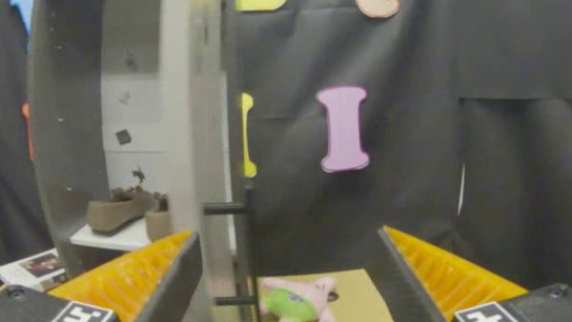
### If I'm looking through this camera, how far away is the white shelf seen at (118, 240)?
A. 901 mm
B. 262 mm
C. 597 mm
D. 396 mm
C

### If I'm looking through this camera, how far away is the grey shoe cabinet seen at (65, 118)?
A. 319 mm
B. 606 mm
B

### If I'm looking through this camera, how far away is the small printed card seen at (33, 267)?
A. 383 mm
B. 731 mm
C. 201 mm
B

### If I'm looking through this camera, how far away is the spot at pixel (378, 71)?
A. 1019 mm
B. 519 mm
A

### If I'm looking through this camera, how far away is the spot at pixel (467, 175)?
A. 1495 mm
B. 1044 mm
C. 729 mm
B

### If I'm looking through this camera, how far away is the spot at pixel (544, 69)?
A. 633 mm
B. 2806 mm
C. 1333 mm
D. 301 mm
A

